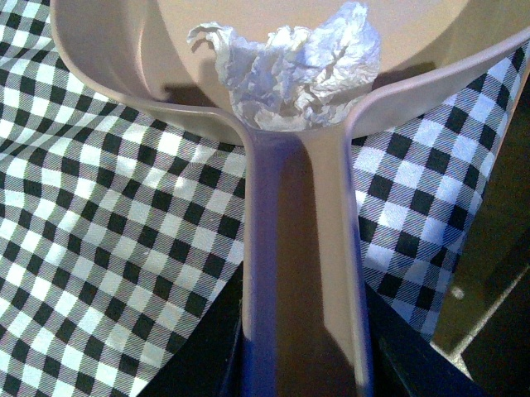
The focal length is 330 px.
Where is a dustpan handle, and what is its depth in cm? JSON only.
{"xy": [306, 341], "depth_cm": 8.1}
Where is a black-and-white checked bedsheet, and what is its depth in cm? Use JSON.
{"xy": [122, 204], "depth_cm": 17.7}
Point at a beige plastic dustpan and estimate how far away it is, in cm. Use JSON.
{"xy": [126, 47], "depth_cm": 17.2}
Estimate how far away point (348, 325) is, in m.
0.07
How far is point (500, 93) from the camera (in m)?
0.16
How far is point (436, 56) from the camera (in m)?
0.15
